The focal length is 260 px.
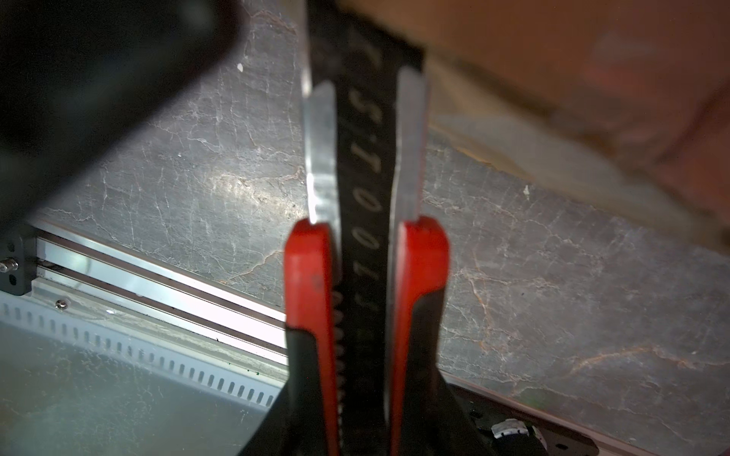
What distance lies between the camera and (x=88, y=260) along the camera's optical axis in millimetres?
240

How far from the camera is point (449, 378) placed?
0.28 metres

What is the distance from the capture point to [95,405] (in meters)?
0.30

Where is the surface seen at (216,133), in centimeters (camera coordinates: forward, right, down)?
(19.9, -11.2, -6.3)

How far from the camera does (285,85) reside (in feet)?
0.61

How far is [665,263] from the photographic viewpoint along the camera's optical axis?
8.80 inches

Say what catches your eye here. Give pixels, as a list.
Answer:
- red-and-black utility knife (365,236)

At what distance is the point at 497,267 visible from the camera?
0.23 m

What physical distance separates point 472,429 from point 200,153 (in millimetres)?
231

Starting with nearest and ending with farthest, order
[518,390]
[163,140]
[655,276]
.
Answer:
[163,140] → [655,276] → [518,390]

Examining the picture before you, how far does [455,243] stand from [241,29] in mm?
222

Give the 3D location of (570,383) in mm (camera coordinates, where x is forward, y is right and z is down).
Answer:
(270, 222, 161)

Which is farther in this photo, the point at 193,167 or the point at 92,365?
the point at 92,365

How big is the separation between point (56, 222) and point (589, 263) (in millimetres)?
472

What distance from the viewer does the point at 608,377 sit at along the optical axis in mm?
266

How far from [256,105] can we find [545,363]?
1.151ft

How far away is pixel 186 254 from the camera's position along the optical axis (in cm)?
23.4

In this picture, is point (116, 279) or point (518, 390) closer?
point (116, 279)
